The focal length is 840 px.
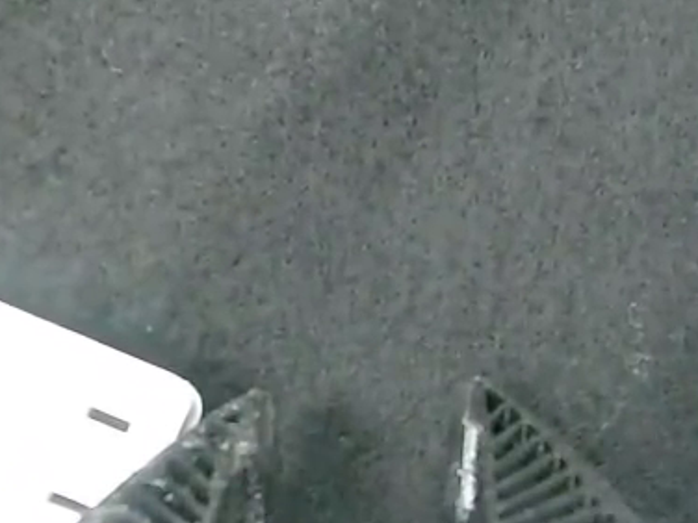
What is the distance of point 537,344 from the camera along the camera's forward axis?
14.5 cm

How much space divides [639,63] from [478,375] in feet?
0.216

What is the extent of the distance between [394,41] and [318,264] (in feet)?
0.139

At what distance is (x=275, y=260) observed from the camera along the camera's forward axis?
0.462 ft

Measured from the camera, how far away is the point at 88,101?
0.141 metres

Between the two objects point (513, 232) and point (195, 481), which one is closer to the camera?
point (195, 481)

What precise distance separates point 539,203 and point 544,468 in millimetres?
55

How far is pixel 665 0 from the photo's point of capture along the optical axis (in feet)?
0.528

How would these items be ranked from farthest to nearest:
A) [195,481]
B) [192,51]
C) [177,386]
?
[192,51], [177,386], [195,481]

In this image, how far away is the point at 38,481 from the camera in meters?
0.111

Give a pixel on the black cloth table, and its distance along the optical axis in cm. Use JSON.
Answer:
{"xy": [515, 154], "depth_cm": 15.1}

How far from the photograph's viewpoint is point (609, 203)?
152mm

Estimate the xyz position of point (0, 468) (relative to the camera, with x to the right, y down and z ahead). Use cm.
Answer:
(-4.7, 2.8, 11.3)

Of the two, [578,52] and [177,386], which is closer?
[177,386]

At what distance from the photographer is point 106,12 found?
144 millimetres

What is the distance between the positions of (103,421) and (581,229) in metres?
0.087

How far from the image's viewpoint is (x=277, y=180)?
0.470 ft

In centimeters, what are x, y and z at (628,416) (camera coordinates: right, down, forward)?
(4.9, 2.7, 14.5)
